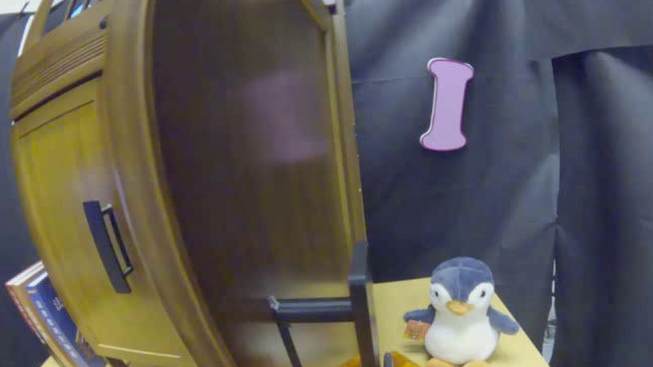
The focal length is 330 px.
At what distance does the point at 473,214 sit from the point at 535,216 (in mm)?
216

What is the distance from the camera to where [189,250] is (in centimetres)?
9.0

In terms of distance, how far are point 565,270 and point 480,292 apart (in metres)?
0.65

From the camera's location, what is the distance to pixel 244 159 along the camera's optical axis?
0.450ft

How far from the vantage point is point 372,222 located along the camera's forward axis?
910 millimetres

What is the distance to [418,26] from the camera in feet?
2.68

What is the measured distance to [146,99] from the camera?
0.08 meters

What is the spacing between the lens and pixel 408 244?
922mm

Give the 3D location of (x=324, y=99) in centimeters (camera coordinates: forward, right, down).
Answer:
(29.0, -0.3, -8.8)

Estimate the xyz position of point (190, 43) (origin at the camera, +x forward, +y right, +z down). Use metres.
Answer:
(0.095, -0.048, -0.056)

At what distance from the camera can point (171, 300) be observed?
8.5 centimetres

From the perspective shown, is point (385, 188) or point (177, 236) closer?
point (177, 236)

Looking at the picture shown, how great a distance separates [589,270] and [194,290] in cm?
96.2

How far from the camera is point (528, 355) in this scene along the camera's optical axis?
1.372 feet

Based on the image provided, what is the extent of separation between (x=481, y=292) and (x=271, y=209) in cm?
37.7

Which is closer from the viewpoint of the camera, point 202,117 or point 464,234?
point 202,117

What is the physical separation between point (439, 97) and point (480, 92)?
0.13m

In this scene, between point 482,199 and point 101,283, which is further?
point 482,199

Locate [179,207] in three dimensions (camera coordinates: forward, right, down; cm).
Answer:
(9.0, -4.4, 0.6)

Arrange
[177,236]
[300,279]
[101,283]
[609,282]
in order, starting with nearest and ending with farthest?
[177,236], [300,279], [101,283], [609,282]

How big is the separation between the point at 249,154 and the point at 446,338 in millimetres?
469

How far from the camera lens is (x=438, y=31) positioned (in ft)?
2.68

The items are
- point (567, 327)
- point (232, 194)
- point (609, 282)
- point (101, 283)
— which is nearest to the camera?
point (232, 194)
